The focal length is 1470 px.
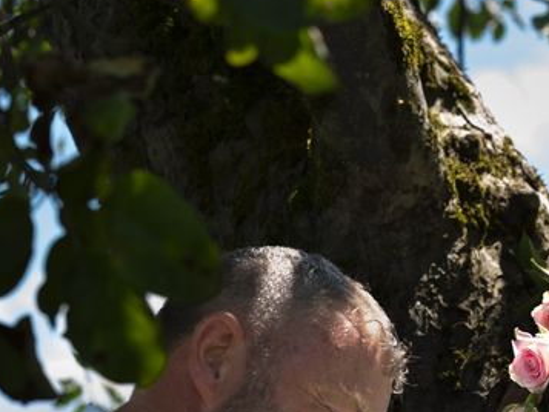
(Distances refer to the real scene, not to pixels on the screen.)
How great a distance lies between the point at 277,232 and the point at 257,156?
181mm

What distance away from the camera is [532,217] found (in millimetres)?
3217

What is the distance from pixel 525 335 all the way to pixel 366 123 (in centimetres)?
56

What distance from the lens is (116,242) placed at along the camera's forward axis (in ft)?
4.12

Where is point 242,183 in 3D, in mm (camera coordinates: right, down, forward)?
(-71, -49, 3264)

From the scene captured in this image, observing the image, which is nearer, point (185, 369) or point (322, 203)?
point (185, 369)

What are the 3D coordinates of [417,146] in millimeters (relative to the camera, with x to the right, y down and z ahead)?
(300, -124, 3081)

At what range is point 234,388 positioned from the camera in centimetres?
257

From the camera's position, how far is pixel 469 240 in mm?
3145

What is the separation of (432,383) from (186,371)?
710 millimetres

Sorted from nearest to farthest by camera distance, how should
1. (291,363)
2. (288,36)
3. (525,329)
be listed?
(288,36) < (291,363) < (525,329)

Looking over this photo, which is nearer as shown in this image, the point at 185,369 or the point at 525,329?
the point at 185,369

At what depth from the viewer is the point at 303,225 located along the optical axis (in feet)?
10.5

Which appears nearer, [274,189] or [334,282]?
[334,282]

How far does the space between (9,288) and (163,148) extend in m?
1.96

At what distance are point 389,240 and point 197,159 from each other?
0.49 m

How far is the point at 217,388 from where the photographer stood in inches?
101

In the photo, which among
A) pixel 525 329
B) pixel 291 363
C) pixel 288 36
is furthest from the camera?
pixel 525 329

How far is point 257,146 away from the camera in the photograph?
327 cm

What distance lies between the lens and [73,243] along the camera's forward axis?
52.0 inches

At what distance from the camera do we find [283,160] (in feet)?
10.6

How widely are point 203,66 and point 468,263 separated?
74 cm

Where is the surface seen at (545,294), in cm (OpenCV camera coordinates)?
(54, 18, 290)
